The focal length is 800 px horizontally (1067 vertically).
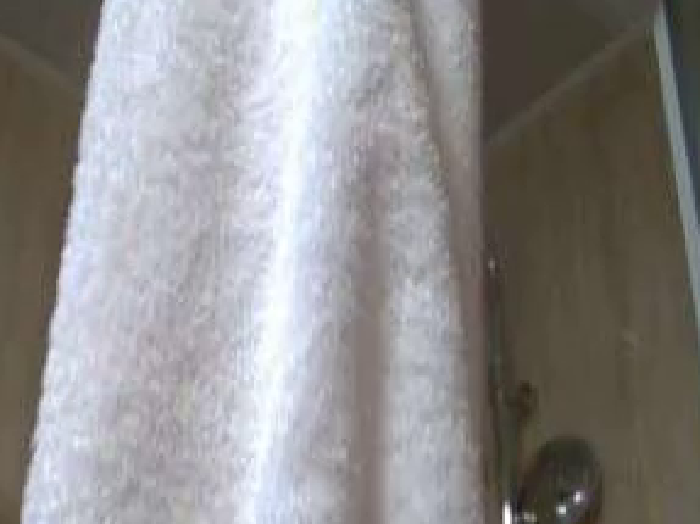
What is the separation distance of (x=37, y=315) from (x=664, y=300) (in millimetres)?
773

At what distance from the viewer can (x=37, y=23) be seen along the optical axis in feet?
3.527

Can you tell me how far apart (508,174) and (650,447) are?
390 mm

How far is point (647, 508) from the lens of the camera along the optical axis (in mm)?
878

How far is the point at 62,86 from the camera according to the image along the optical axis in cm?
114.1

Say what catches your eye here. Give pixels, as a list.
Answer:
- towel (279, 242)

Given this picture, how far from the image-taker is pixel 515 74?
1.177m

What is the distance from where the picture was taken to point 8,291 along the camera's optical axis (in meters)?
0.997

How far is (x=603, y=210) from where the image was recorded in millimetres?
1039

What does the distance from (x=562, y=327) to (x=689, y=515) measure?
244 mm

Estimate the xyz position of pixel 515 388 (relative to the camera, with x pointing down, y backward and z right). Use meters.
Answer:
(0.125, -1.049, 0.211)

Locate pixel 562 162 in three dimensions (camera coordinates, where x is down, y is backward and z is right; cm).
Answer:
(-9.9, -112.0, 28.1)

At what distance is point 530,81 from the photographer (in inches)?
46.63

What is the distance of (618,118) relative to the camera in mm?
1065
